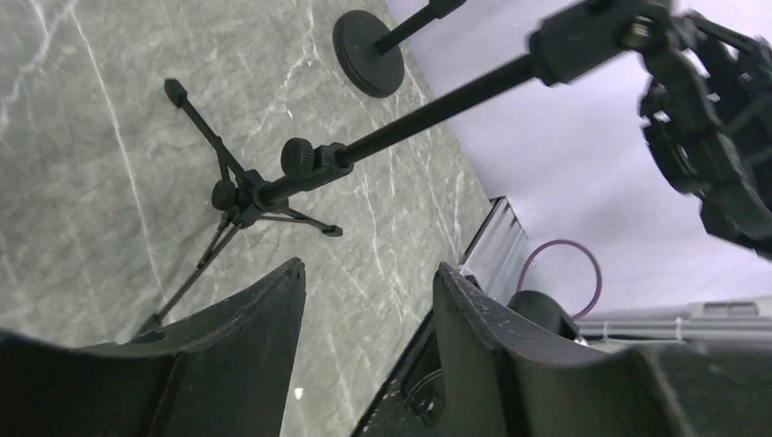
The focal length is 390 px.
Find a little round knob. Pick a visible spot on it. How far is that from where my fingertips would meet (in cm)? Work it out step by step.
Where the fingertips would meet: pixel (368, 267), depth: about 14.9 cm
Little round knob: pixel (299, 149), depth: about 20.9 cm
Ahead = object depth - fingertip depth = 20.9 - 14.9 = 6.0 cm
Right of the fingertips: about -4.0 cm
Down from the fingertips: about -5.5 cm
Total distance = sqrt(ahead^2 + right^2 + down^2) = sqrt(6.0^2 + (-4.0)^2 + (-5.5)^2) = 9.1 cm
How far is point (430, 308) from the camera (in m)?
0.488
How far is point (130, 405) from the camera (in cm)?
5.2
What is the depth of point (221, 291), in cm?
31.4
